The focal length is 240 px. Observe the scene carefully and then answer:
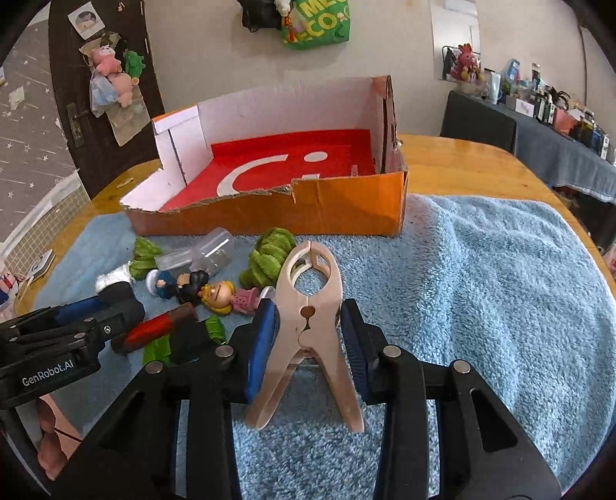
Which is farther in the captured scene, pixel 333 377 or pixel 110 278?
pixel 110 278

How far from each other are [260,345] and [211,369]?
0.02 meters

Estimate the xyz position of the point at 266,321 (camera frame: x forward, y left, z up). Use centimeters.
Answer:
(9.8, 1.7, -3.3)

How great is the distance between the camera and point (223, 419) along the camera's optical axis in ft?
0.15

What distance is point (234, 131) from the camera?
33.1 cm

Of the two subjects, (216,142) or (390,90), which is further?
(216,142)

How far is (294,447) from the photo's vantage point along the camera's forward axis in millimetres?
79

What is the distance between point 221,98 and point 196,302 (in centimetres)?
31.2

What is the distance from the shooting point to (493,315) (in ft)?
0.35

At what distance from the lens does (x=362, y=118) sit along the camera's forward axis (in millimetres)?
289

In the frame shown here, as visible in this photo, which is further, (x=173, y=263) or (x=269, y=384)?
(x=173, y=263)

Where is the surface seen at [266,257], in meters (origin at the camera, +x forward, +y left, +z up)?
(0.140, 0.023, -0.007)

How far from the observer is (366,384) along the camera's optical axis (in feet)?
0.21

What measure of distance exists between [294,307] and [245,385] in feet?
0.18

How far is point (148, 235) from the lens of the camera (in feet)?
0.73

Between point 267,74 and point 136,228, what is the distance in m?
1.26

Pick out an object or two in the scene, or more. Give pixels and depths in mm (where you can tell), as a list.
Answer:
- box [308,207]: 157 mm
- honey-yellow table [462,162]: 285 mm
- green fabric bag [317,23]

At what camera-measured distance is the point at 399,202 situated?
15.0cm
